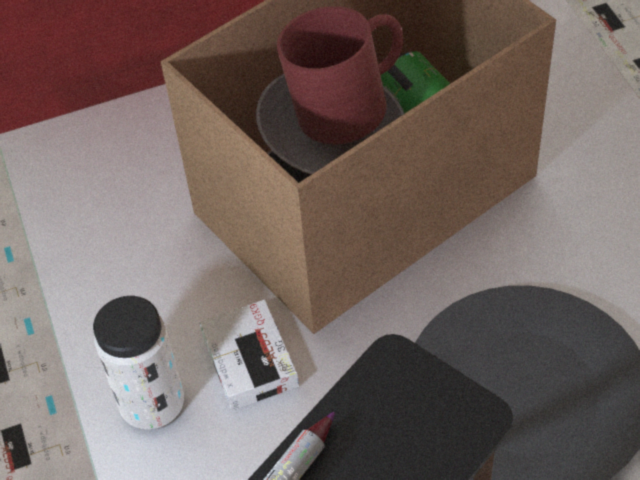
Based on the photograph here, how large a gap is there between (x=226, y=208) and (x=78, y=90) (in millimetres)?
622

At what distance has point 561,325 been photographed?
1.179m

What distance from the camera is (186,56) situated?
113.5 centimetres

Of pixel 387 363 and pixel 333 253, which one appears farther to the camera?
pixel 333 253

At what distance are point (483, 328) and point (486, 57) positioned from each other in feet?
0.903

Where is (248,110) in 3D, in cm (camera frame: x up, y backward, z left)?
(13.0, -124.4, 7.2)

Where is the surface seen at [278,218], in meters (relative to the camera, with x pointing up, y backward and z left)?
(0.019, -1.101, 0.037)

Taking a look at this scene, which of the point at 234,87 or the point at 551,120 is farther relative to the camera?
the point at 551,120

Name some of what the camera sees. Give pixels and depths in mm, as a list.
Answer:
- plate (547, 379): 1150 mm
- mug (343, 87): 1105 mm

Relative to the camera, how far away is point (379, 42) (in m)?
1.319

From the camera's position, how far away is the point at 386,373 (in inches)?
35.47

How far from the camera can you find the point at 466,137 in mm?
1155

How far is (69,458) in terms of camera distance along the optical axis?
195.0 cm

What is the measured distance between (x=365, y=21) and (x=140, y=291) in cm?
35.4

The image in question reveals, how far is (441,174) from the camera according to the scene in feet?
3.831

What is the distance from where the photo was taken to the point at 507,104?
1167 mm

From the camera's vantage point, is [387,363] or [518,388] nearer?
[387,363]

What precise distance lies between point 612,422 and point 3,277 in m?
1.339
